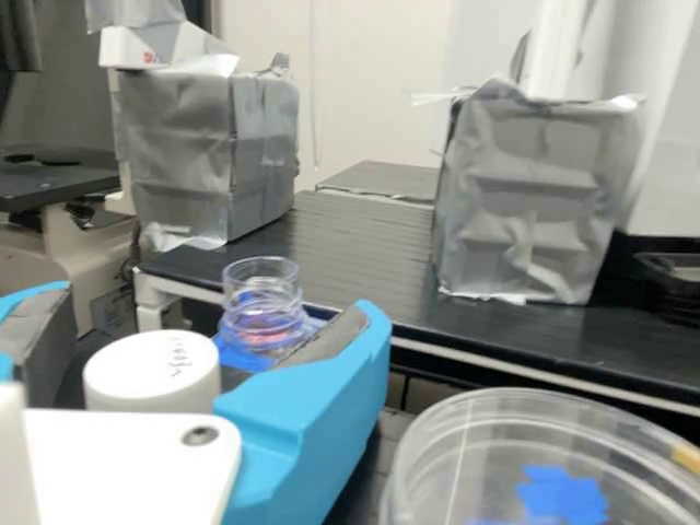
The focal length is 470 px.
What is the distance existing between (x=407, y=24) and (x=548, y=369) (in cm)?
99.2

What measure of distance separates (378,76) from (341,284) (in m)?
0.919

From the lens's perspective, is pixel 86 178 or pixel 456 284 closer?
pixel 456 284

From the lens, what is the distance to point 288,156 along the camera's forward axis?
39.5 centimetres

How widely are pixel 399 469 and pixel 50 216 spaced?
0.369 meters

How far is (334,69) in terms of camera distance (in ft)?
3.696

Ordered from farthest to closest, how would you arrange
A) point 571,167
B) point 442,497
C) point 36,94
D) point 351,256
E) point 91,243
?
point 36,94
point 91,243
point 351,256
point 571,167
point 442,497

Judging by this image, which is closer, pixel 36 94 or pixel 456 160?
pixel 456 160

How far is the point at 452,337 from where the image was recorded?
0.786 ft

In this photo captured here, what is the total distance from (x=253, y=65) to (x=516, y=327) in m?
1.136

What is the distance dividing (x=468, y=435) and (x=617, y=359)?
121 millimetres

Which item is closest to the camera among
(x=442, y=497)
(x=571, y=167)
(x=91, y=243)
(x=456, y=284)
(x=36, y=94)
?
(x=442, y=497)

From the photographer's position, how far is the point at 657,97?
263mm

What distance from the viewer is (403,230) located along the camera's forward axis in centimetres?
40.5

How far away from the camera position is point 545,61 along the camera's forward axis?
9.58 inches

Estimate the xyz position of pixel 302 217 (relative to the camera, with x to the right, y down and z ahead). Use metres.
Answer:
(-0.046, -0.040, 0.423)

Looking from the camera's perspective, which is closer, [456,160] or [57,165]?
[456,160]

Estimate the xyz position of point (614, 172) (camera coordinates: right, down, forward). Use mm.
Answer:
(139, -48, 257)

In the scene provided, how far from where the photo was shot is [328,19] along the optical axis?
3.592ft

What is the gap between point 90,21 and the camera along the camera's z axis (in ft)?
1.022

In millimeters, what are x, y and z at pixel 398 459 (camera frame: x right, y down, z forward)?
(12, 53, 127)

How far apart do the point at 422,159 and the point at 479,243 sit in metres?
0.881

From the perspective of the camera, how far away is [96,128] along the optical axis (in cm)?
103.7
